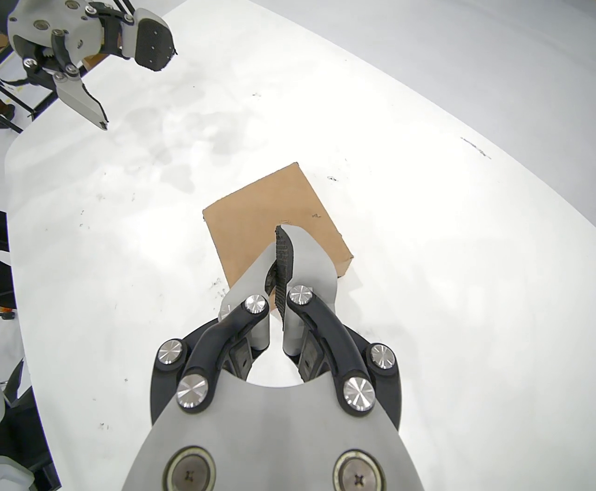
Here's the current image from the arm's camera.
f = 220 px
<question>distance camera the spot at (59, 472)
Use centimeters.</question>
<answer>21.7</answer>
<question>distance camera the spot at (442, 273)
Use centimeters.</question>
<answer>19.1</answer>
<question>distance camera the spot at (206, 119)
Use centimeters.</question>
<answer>31.6</answer>
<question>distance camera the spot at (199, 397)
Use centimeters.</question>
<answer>5.6</answer>
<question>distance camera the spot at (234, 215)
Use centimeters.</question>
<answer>15.0</answer>
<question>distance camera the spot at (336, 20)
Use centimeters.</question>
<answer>135.2</answer>
